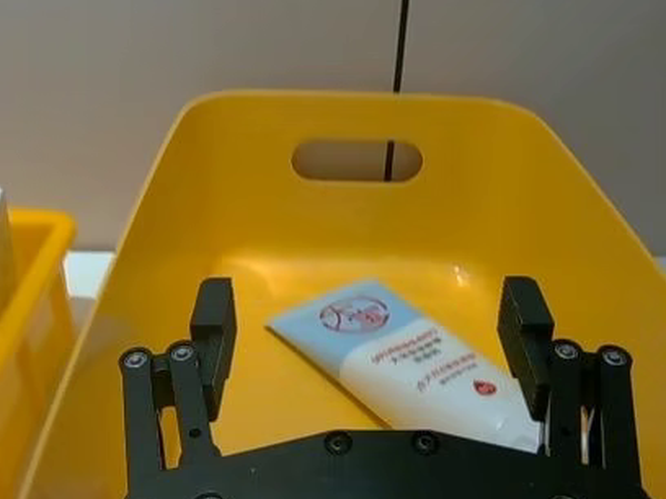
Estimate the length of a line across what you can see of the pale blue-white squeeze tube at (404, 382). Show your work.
True span ≈ 5.5 cm
Edge pixels: (380, 416), (444, 329)
Span in pixels = sqrt((444 - 380)^2 + (416 - 329)^2) = 108 px
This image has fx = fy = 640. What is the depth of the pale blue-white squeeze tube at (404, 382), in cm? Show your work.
Depth = focal length * true span / span in pixels = 640 * 5.5 / 108 = 32.6 cm
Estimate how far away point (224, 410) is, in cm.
32.1
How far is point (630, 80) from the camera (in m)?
0.38
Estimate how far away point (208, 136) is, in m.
0.37
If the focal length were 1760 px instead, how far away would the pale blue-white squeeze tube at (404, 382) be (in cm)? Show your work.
Depth = focal length * true span / span in pixels = 1760 * 5.5 / 108 = 89.6 cm
